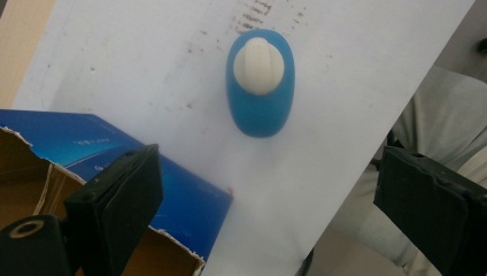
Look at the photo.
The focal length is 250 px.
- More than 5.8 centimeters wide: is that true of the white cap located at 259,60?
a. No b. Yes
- a.
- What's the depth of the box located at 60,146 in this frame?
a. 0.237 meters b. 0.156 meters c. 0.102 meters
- a.
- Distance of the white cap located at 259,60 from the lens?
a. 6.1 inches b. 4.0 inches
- a.
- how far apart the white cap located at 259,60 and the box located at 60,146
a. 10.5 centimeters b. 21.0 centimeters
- b.
